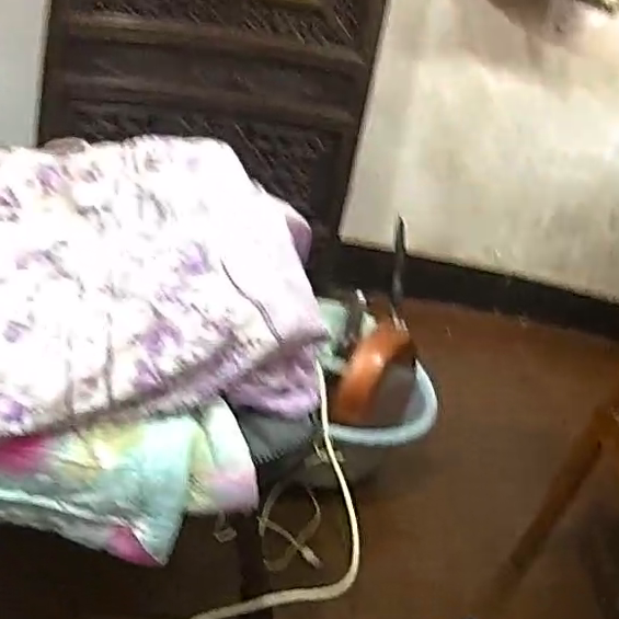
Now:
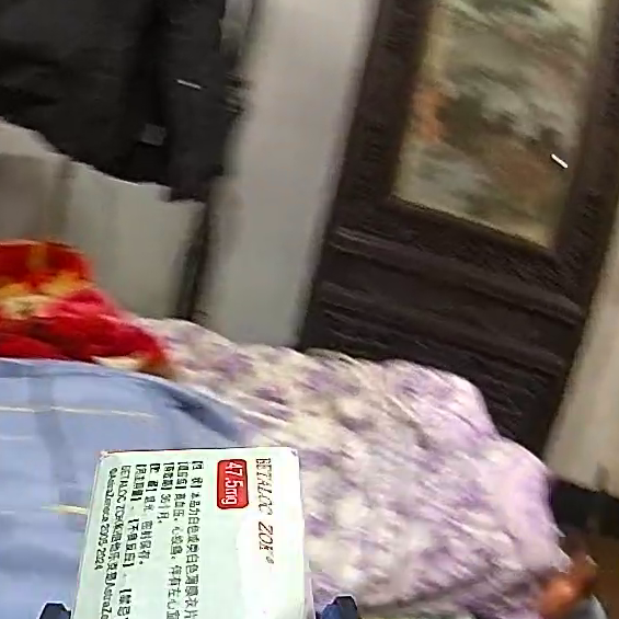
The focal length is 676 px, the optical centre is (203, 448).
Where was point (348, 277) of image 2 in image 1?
[90, 63]
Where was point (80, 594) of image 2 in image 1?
moved
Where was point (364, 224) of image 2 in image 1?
[98, 3]
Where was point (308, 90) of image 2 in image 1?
out of view
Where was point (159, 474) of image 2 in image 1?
moved
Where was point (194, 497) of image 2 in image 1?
moved
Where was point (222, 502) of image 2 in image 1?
moved
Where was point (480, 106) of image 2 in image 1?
out of view
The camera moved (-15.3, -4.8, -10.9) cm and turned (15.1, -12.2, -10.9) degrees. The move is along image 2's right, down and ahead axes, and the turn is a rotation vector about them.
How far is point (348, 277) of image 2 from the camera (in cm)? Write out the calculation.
Same point in image 1: (90, 63)
Lens distortion: too large to triangulate
Estimated depth ~ 130.6 cm
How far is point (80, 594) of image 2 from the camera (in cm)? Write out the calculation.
Same point in image 1: it moved, so can't triangulate
Estimated depth ~ 11.7 cm
